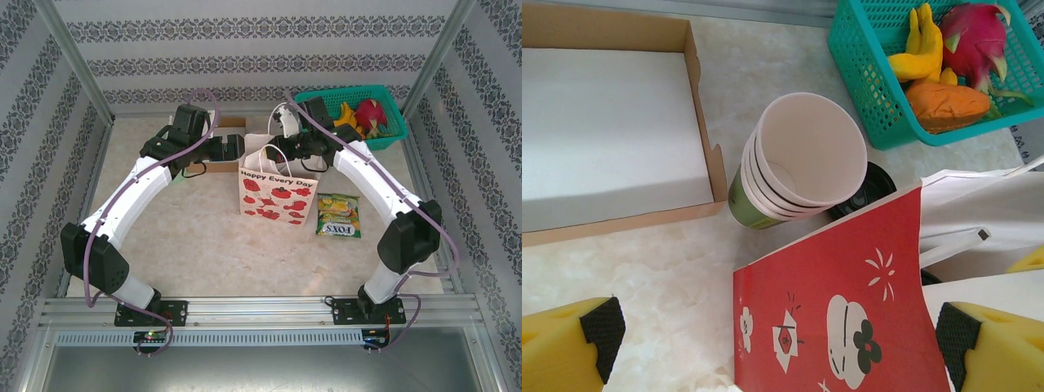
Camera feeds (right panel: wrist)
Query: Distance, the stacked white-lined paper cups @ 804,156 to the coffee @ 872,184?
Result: Around 14.4 centimetres, point to point.
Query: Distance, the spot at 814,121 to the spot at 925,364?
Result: Around 19.6 centimetres, point to point.
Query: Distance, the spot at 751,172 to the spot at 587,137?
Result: Around 19.2 centimetres, point to point.
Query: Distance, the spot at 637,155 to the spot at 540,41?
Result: Around 14.9 centimetres, point to point.
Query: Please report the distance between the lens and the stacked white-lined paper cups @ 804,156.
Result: About 30.5 centimetres.
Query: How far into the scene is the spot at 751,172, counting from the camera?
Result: About 23.9 centimetres from the camera.
